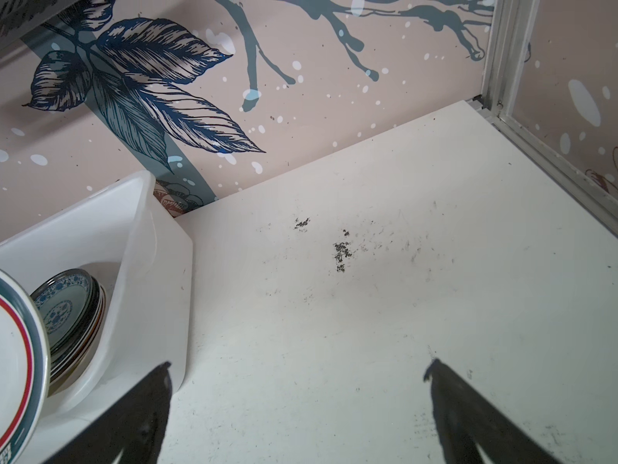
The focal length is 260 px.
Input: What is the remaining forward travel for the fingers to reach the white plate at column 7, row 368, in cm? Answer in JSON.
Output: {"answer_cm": 8.2}
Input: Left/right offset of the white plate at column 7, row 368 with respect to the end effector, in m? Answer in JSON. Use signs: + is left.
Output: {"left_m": 0.238}
